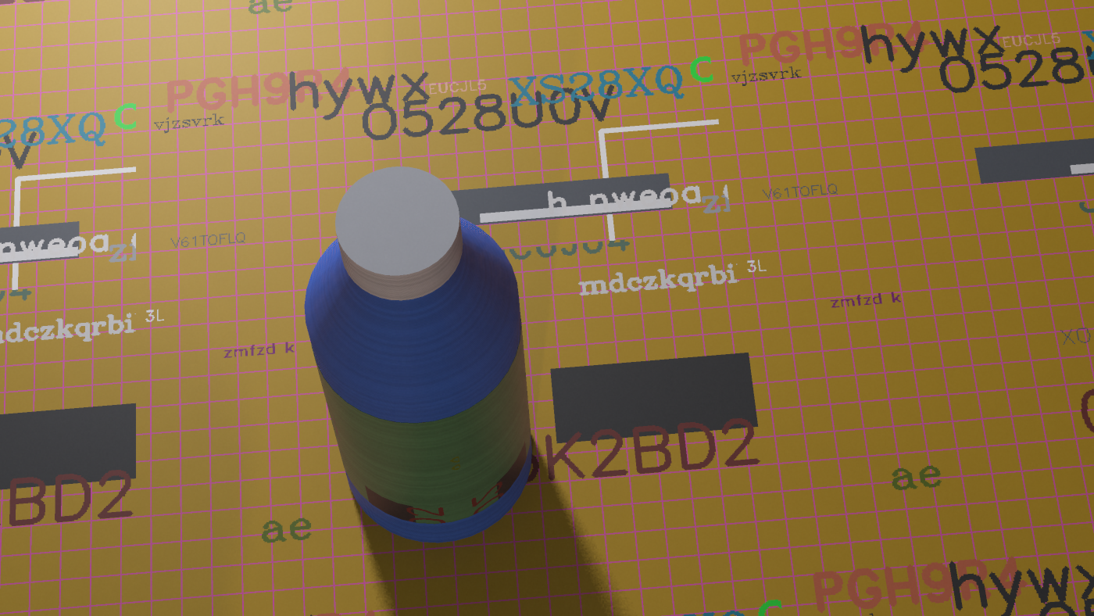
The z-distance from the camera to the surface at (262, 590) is 0.679 metres.
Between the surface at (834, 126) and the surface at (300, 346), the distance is 0.181 metres.
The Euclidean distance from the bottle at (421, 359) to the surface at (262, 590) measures 0.124 metres.
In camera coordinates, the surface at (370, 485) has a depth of 0.659 metres.
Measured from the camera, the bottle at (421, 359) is 0.588 metres away.
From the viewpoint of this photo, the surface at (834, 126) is 0.743 metres away.
